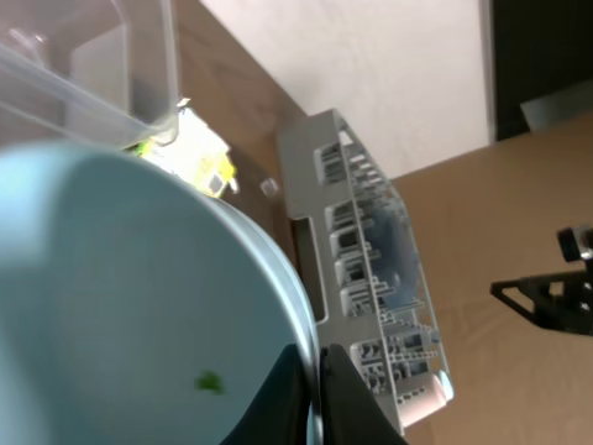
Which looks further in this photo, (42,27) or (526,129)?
(526,129)

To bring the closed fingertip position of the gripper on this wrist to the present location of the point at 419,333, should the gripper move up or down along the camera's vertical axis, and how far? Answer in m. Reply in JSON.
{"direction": "down", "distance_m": 0.217}

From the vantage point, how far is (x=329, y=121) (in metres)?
0.612

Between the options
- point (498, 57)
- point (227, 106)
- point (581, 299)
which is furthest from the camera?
point (498, 57)

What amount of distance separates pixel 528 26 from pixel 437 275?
0.648 m

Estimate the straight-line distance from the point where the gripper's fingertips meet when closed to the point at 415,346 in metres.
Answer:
0.901

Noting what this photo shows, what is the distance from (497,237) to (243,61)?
81.5 cm

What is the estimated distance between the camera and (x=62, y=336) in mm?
132

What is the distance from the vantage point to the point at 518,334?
3.225ft

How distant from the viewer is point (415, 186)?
1.198 meters

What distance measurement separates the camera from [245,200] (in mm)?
481

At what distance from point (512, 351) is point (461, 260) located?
0.858ft

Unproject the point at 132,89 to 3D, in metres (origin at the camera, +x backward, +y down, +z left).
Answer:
(-0.254, -0.083, 0.102)

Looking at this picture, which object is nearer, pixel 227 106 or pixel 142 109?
pixel 142 109

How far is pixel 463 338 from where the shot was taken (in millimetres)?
1043

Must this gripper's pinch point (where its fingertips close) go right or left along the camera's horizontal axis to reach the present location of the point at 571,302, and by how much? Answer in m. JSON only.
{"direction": "right", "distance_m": 0.290}

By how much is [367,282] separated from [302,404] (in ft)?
1.489

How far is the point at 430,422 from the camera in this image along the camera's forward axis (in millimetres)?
1036

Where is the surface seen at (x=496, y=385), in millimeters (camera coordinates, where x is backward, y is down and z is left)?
(-983, 411, -505)

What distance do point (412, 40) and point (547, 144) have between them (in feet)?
1.997

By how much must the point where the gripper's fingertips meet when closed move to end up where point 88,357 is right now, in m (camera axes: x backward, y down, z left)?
(-0.039, 0.011, 0.072)

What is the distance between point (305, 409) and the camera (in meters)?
0.072

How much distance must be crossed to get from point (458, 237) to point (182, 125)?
0.967 m

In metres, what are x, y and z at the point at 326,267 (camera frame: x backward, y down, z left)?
(-0.542, 0.061, -0.042)

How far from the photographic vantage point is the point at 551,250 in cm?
98.7

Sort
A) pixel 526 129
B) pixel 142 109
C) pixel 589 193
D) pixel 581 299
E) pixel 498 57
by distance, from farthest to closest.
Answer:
pixel 526 129 > pixel 589 193 > pixel 498 57 > pixel 581 299 > pixel 142 109
